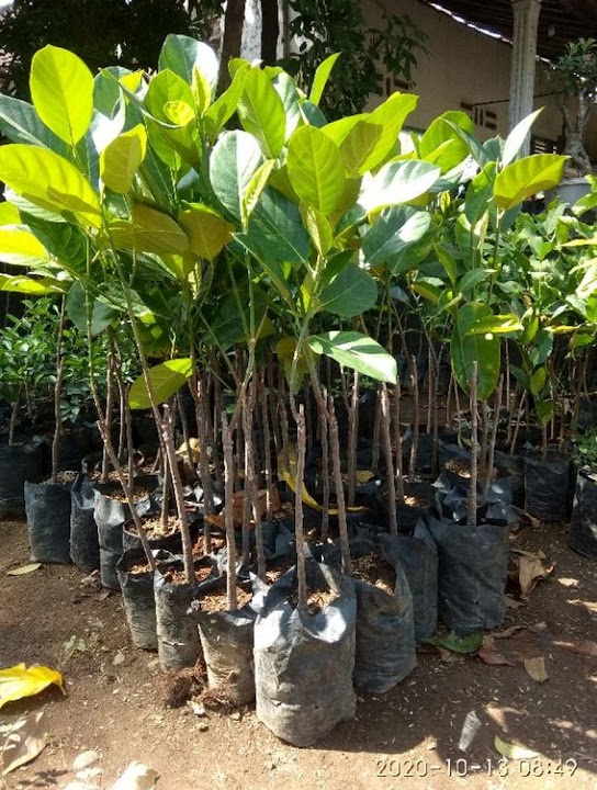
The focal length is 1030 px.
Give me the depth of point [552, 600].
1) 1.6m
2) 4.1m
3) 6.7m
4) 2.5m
1
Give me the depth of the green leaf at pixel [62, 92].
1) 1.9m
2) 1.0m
2
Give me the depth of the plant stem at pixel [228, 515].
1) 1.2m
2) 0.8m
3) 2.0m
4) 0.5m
1
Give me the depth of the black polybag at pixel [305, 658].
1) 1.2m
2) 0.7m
1
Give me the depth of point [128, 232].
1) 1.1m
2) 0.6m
1
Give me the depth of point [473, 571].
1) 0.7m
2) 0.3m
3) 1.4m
3
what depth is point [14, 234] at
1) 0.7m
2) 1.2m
2
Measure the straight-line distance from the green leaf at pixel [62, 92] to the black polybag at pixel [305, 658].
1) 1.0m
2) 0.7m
2
